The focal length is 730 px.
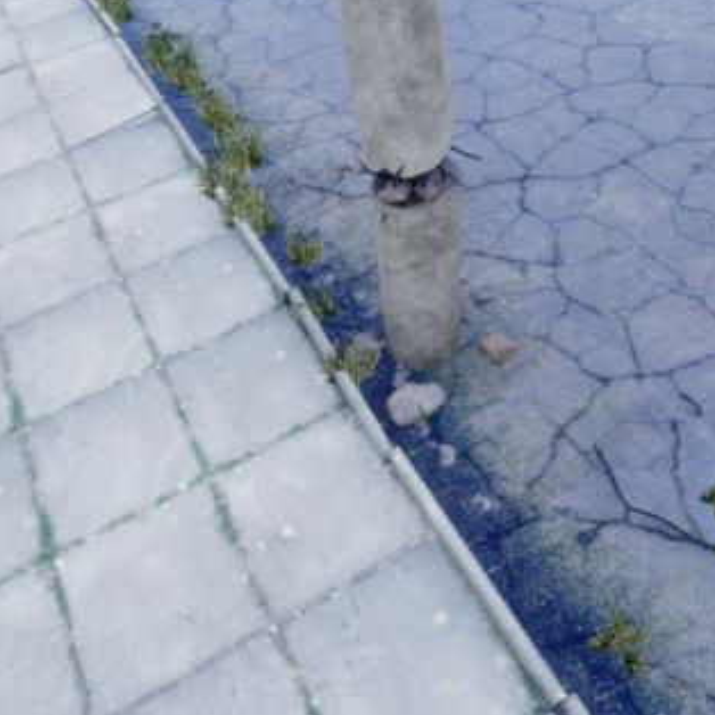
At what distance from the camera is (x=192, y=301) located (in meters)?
5.45

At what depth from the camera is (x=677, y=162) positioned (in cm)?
588

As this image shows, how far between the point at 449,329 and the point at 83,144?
436 centimetres

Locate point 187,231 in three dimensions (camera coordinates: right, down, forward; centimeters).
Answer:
(-143, -108, 593)

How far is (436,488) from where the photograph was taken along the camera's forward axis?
4.40 metres

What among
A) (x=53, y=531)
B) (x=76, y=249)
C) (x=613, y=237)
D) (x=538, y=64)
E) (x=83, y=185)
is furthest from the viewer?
(x=538, y=64)

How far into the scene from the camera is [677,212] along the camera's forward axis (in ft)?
18.2

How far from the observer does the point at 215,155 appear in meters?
5.78

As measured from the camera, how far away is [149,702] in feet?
12.6

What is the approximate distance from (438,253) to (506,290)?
1319mm

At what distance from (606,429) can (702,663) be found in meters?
1.30

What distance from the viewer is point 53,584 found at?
425 cm

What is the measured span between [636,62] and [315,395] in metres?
4.64

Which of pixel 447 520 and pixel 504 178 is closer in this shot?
pixel 447 520

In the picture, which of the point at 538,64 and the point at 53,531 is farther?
the point at 538,64

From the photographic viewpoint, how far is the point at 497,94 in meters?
6.68

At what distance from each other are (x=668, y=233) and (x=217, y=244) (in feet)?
11.3

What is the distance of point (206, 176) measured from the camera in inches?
232

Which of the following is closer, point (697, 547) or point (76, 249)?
point (697, 547)

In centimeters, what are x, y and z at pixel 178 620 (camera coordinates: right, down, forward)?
(-98, 139, 407)

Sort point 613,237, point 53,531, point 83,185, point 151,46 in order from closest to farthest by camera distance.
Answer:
point 53,531, point 613,237, point 83,185, point 151,46

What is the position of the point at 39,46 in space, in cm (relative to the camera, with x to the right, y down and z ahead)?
(-379, -372, 813)

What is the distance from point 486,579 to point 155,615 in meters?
1.78
